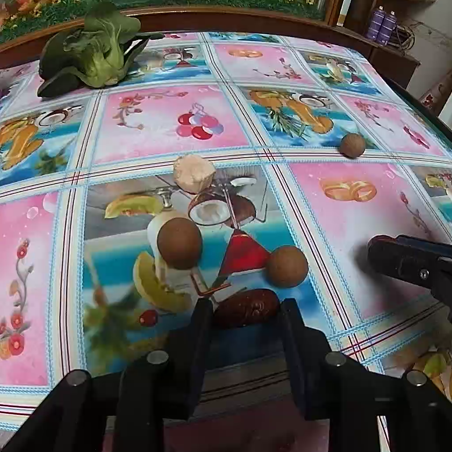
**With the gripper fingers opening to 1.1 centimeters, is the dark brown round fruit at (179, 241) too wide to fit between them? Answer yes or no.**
Yes

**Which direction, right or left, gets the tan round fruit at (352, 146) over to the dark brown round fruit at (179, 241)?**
Left

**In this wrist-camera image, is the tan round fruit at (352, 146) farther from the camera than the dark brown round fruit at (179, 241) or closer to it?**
Farther

